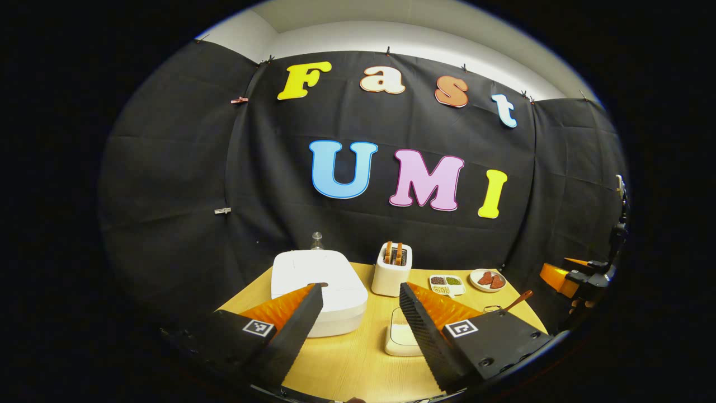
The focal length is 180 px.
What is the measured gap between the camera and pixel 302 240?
0.86 metres

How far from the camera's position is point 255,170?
830 mm

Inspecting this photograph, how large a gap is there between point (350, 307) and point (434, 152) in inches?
30.02

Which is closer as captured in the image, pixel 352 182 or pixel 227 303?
pixel 227 303

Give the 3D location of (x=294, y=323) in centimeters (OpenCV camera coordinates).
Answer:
(-3.7, 7.7, 7.6)

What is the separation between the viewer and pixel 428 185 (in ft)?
2.54

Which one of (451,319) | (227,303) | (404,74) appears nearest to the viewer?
(451,319)

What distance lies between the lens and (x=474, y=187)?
73.6cm

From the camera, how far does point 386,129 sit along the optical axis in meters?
0.75

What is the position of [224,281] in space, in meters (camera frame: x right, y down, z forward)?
(-0.797, 0.510, 0.747)

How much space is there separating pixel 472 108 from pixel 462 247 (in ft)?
2.75

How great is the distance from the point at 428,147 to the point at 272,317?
85.1 centimetres

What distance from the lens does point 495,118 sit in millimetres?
674

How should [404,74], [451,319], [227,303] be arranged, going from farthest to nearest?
[404,74], [227,303], [451,319]

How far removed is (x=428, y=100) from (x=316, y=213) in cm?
85.6

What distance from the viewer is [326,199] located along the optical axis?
0.84 m

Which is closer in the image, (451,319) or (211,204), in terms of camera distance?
(451,319)

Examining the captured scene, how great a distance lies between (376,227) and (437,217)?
0.30 meters

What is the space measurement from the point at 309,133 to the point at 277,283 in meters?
0.75

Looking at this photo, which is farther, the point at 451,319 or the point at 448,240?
the point at 448,240

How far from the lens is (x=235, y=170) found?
31.22 inches

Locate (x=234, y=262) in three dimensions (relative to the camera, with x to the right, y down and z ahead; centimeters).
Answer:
(-75.3, 39.4, 84.3)

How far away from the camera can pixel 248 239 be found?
874mm
